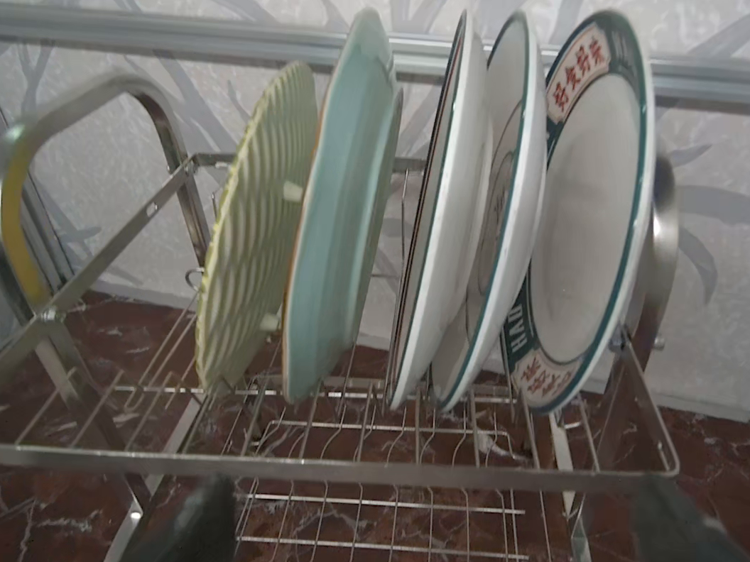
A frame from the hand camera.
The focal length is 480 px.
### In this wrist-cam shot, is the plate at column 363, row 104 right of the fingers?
No

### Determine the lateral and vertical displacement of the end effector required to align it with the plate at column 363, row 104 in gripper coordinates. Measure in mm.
24 mm to the left, 40 mm up

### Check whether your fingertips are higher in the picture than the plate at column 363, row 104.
No

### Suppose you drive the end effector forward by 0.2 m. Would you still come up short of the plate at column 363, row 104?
No

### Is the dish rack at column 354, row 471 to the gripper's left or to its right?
Left

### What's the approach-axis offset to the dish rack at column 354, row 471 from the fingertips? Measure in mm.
65 mm

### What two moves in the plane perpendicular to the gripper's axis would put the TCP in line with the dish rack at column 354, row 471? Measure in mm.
27 mm to the left, 78 mm down

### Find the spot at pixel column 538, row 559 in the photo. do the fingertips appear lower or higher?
Higher

